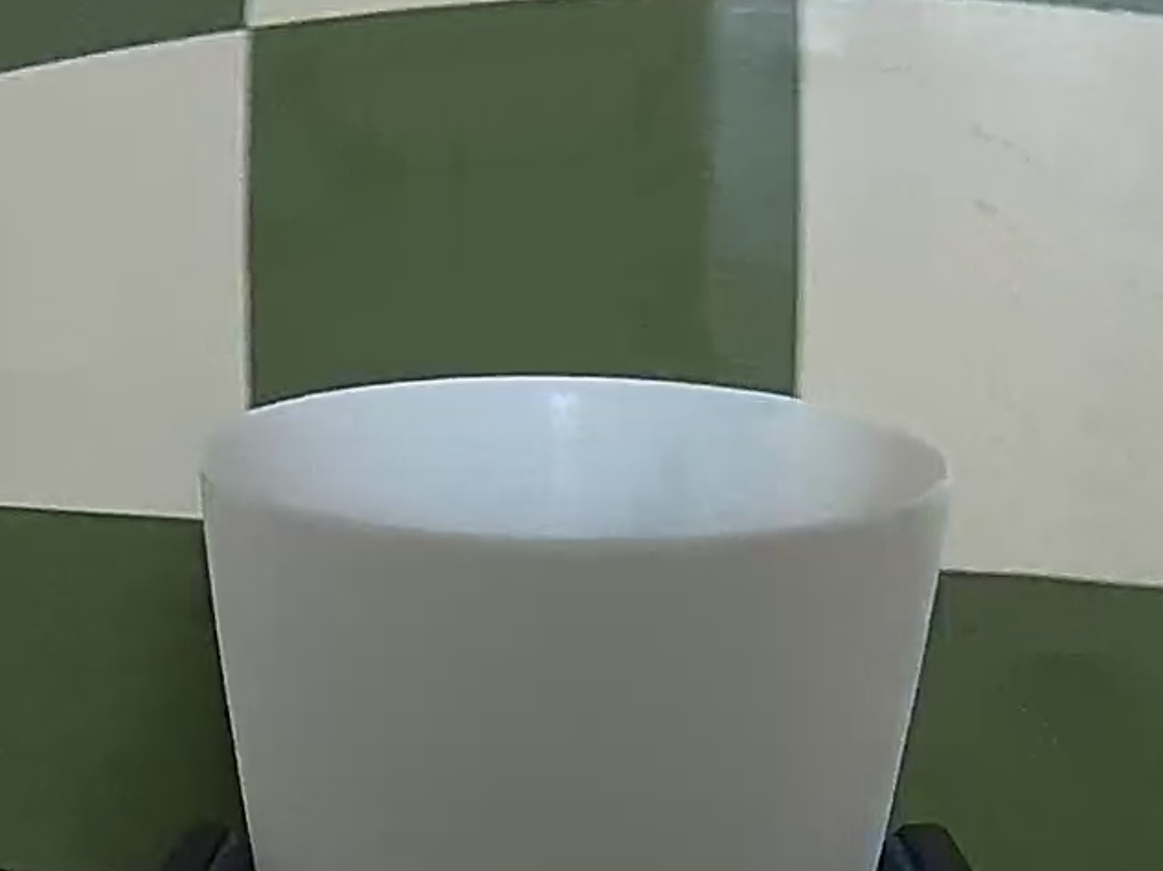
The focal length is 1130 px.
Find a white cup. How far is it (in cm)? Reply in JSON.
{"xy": [564, 656], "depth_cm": 8.0}
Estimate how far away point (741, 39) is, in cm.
14.1
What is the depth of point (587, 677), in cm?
8.0
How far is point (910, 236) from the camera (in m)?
0.14
